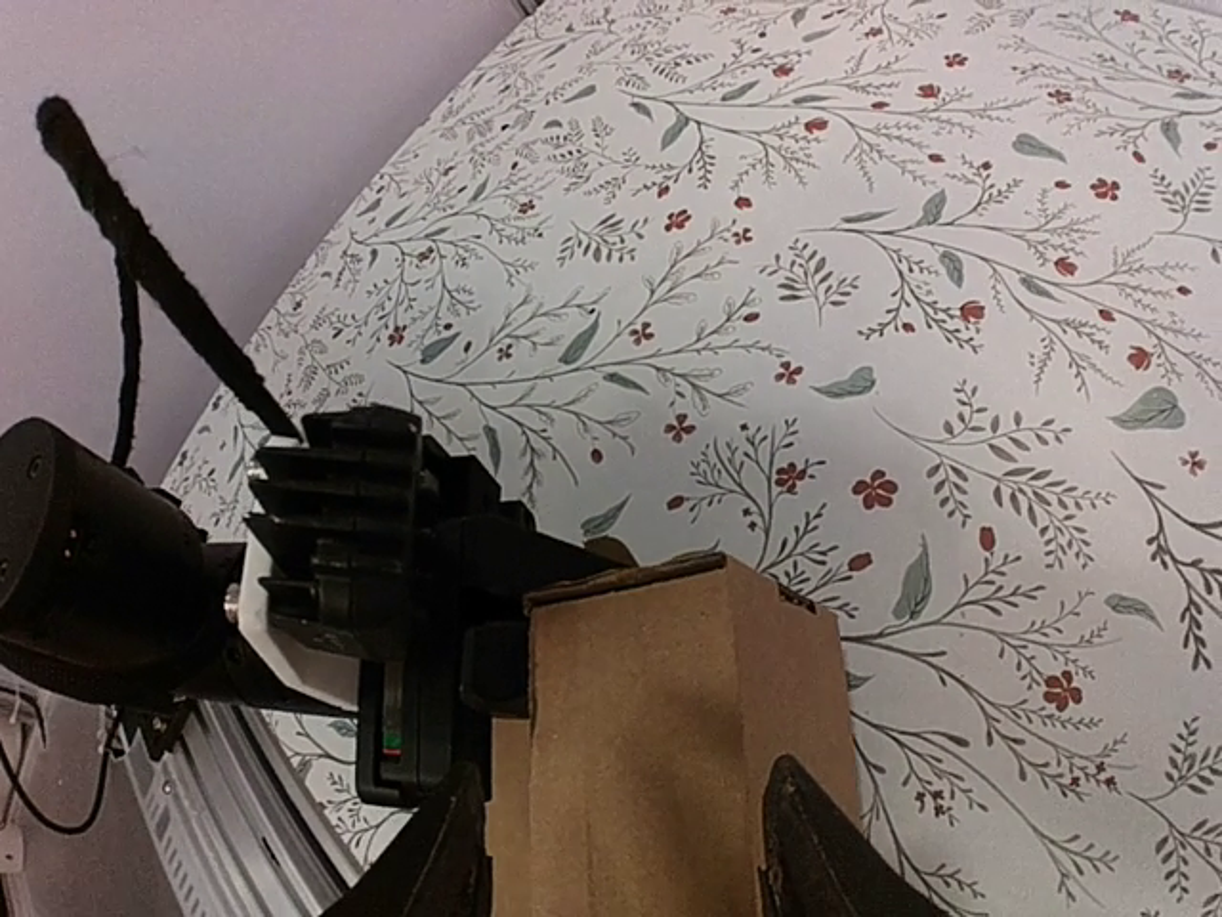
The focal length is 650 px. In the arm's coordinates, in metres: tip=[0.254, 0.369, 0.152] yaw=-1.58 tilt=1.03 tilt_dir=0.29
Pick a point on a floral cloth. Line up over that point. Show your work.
Floral cloth: at (829, 291)
Spot straight below the gripper: (675, 789)
Offset right in the image ≈ 0.045 m
Offset up in the image ≈ 0.207 m
Image right, in the arm's axes = (cos(yaw), sin(yaw)) = (cos(-1.58), sin(-1.58)) = (-0.009, -1.000)
Image up, in the arm's axes = (-sin(yaw), cos(yaw)) = (1.000, -0.009)
Move = offset right * image right + offset up * image up = 0.045 * (-0.009, -1.000) + 0.207 * (1.000, -0.009) = (0.207, -0.047) m
New position = tip + move = (0.254, 0.369) + (0.207, -0.047) = (0.461, 0.322) m
Length of the move = sqrt(0.207^2 + (-0.047)^2) = 0.212 m
Lined up before the move (within 0.02 m)? 0.212 >= 0.02, so no
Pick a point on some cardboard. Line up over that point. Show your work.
Cardboard: at (680, 673)
Spot straight below the gripper: (675, 789)
Offset right in the image ≈ 0.002 m
Offset up in the image ≈ 0.023 m
Image right, in the arm's axes = (cos(yaw), sin(yaw)) = (cos(-1.58), sin(-1.58)) = (-0.009, -1.000)
Image up, in the arm's axes = (-sin(yaw), cos(yaw)) = (1.000, -0.009)
Move = offset right * image right + offset up * image up = 0.002 * (-0.009, -1.000) + 0.023 * (1.000, -0.009) = (0.023, -0.002) m
New position = tip + move = (0.254, 0.369) + (0.023, -0.002) = (0.277, 0.367) m
Length of the move = sqrt(0.023^2 + (-0.002)^2) = 0.023 m
Lined up before the move (within 0.02 m)? 0.023 >= 0.02, so no
